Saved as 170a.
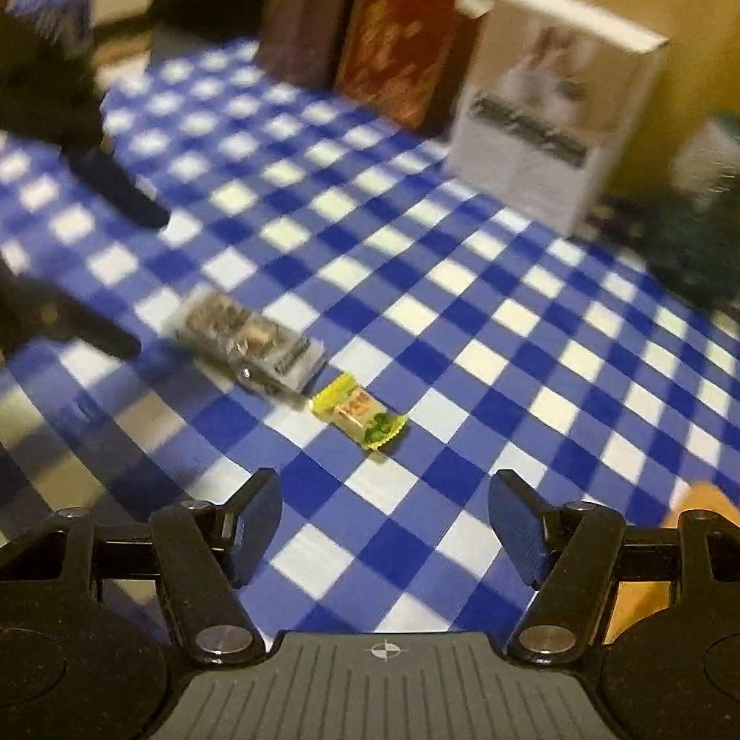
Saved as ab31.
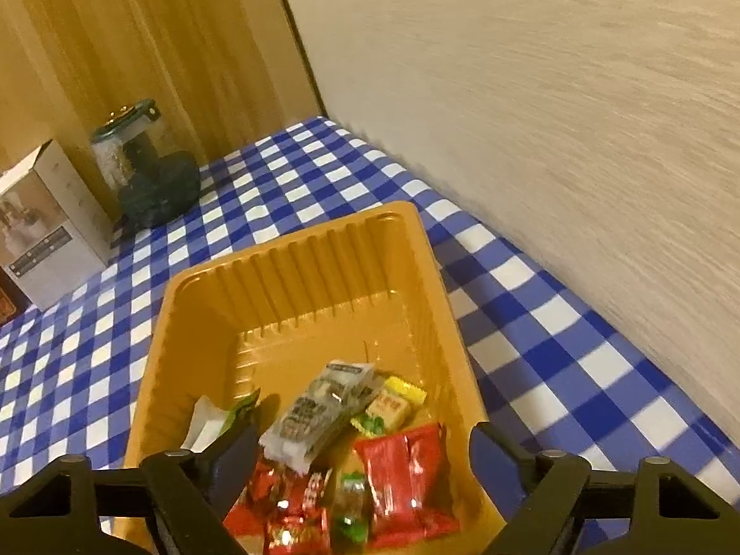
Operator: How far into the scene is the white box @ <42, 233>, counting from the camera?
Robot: 51.8 centimeters
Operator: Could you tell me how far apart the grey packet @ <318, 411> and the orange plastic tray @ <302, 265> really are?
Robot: 13.3 centimeters
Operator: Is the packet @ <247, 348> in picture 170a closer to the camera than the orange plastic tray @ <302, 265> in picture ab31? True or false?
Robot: True
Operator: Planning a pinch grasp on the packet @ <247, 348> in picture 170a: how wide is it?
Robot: 3.8 centimeters
